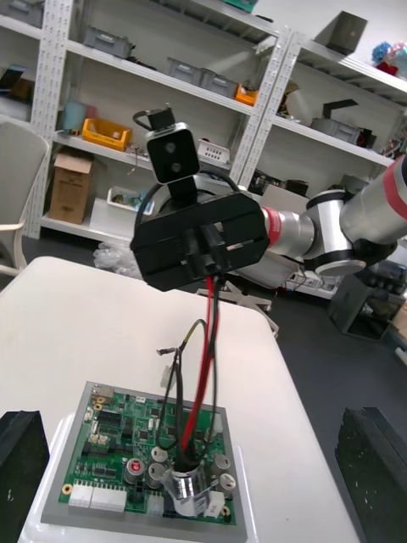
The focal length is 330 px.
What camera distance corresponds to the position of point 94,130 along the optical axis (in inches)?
98.00

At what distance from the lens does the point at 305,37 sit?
7.281 feet

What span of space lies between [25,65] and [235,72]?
1588 millimetres

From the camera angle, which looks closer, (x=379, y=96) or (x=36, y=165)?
(x=36, y=165)

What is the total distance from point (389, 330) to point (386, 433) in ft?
10.90

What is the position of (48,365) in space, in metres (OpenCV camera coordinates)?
(-0.286, 0.179, 0.623)

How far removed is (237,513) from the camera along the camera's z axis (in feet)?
1.11

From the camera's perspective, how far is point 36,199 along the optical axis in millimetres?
2533

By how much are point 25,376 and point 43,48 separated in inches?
95.05

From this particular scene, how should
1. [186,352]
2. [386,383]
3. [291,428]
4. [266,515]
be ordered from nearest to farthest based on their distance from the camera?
[266,515], [291,428], [186,352], [386,383]

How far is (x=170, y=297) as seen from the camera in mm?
1012

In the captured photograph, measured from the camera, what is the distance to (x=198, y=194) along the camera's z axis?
335 millimetres

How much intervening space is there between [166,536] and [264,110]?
2608 millimetres

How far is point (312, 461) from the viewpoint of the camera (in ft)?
2.03

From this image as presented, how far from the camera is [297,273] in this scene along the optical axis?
10.158 ft

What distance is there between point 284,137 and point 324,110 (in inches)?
14.48

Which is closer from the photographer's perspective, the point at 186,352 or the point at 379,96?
the point at 186,352

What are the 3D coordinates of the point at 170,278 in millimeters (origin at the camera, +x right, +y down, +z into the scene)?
(-28, 8, 309)

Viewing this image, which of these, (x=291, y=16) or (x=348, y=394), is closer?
(x=348, y=394)

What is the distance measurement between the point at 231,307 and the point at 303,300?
2.37 m

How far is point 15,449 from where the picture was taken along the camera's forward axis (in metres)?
0.09

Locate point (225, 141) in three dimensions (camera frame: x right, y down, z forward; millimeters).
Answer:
(218, -1113, 2862)

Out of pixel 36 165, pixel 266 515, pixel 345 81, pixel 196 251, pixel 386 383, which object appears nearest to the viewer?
pixel 196 251
